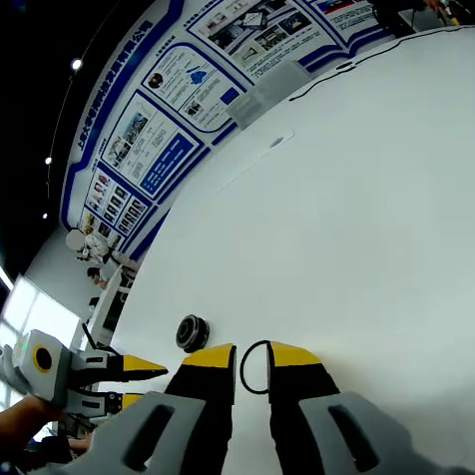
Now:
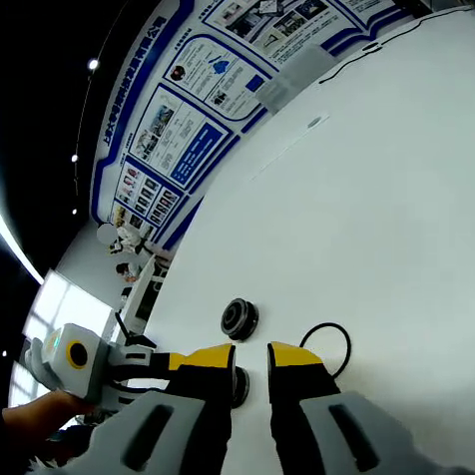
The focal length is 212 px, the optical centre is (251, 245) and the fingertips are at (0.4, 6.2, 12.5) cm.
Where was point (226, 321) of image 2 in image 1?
[180, 335]
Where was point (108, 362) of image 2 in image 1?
[71, 367]
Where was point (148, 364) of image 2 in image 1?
[105, 367]
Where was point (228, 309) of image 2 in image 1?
[182, 324]
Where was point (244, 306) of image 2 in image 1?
[196, 322]
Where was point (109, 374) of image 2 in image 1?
[73, 379]
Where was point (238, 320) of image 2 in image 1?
[190, 335]
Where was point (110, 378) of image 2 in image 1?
[75, 383]
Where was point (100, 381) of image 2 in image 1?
[65, 386]
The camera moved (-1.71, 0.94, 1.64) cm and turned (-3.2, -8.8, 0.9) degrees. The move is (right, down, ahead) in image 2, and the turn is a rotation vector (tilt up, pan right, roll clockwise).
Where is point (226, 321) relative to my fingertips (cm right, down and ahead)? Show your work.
Match in image 1: (180, 335)
Lens distortion: too large to triangulate
Depth by eye ≈ 20.7 cm
Right of the camera ≈ -2.6 cm
Down from the camera ≈ 7.9 cm
Offset = (right, down, depth) - fingertips = (-2.6, 7.9, 20.7) - (0.4, 6.2, 12.5) = (-3.0, 1.7, 8.2) cm
Between the fingers? no
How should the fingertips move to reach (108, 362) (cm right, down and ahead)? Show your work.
Match in image 1: (71, 367)
Lens distortion: too large to triangulate
Depth by eye ≈ 16.2 cm
Right of the camera ≈ -15.4 cm
Down from the camera ≈ 12.6 cm
Offset = (right, down, depth) - fingertips = (-15.4, 12.6, 16.2) - (0.4, 6.2, 12.5) = (-15.8, 6.4, 3.7) cm
Between the fingers? no
